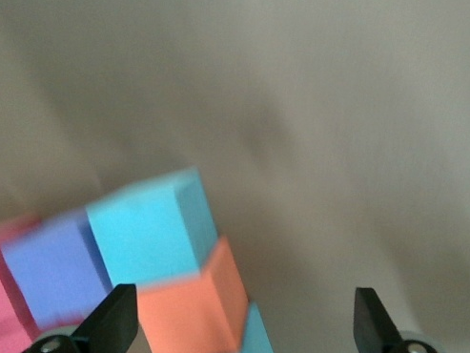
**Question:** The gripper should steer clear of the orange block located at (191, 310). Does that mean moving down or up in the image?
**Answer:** up

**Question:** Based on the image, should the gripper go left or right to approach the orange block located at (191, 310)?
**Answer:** left

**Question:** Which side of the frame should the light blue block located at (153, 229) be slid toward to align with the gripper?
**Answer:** right

